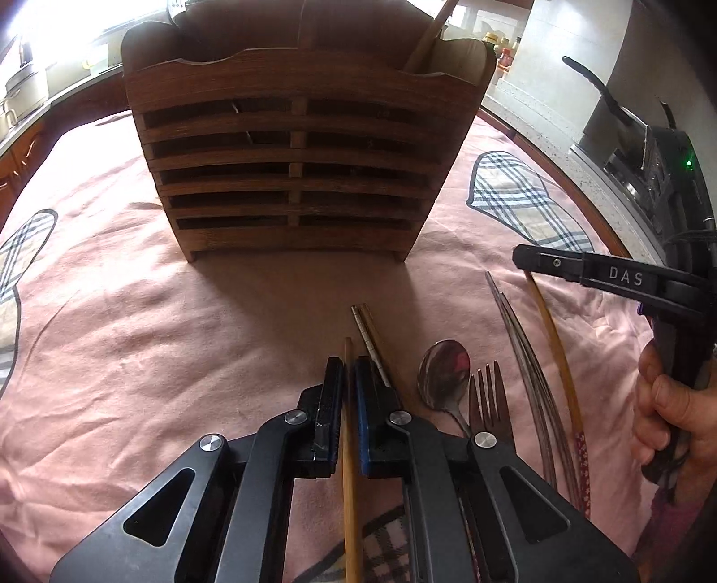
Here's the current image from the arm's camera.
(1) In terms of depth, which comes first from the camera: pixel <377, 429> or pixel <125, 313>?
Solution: Pixel <377, 429>
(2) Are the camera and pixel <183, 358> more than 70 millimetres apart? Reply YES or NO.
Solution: YES
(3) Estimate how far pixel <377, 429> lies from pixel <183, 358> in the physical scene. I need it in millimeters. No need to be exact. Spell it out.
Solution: Ninety-eight millimetres
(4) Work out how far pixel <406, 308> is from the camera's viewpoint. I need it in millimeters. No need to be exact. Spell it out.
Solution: One hundred fifty-four millimetres
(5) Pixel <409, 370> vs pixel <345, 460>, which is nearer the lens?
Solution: Pixel <345, 460>
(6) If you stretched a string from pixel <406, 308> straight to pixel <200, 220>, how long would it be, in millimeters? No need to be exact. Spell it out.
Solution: One hundred twenty-four millimetres
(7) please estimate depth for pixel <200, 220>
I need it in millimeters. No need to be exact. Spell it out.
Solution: One hundred thirty millimetres
